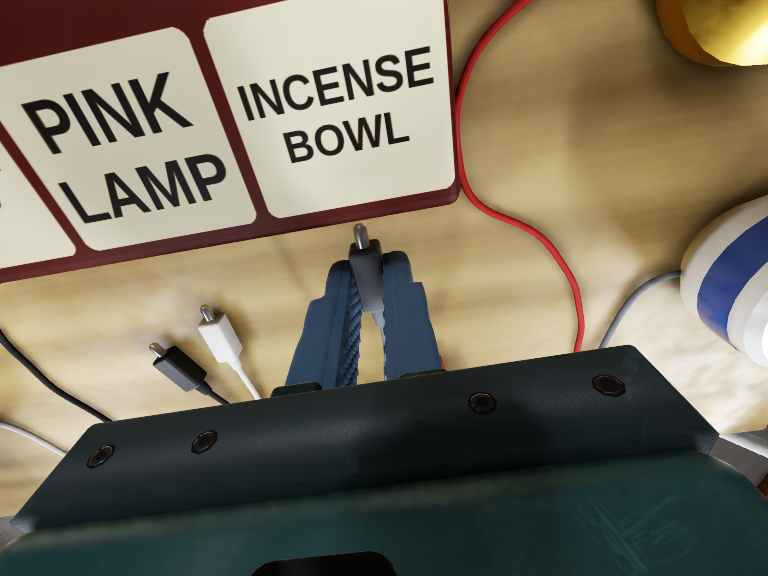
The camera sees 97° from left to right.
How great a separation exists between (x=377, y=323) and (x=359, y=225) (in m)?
0.048

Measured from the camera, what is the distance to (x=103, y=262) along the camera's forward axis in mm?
111

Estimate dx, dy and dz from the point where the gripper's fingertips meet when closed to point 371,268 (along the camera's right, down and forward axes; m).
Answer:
(0.000, -0.002, -0.016)

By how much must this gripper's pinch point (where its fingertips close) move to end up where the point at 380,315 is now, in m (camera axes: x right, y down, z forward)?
(0.004, 0.018, 0.000)

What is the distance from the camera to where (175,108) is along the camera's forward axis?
8.7 centimetres

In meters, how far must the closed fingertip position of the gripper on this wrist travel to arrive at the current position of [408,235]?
0.041

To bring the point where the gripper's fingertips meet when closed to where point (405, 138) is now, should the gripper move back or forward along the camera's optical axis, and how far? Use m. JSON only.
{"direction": "back", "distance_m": 0.061}

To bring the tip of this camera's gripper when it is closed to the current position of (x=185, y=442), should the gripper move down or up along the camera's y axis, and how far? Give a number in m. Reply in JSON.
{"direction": "down", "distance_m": 0.034}

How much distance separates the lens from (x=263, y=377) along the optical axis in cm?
23.6

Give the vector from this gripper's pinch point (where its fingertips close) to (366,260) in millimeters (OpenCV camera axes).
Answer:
(-2, -5, -18)

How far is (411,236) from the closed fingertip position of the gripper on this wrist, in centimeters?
4.2

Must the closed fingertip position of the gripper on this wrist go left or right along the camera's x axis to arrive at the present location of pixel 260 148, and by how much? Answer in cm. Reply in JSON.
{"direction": "left", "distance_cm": 2.9}

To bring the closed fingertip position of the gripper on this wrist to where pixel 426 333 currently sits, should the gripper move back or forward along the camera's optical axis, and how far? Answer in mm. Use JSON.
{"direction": "back", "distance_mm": 57}

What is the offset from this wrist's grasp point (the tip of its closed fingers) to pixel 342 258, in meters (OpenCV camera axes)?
(-0.018, -0.011, 0.036)

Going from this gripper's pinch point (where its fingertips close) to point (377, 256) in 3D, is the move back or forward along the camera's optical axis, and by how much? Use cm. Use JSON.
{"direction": "back", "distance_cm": 1.9}

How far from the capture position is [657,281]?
0.192m

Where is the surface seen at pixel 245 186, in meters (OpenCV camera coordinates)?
(-0.040, -0.029, 0.098)

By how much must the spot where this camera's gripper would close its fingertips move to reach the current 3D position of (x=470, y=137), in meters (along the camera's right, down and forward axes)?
(0.045, -0.064, 0.004)
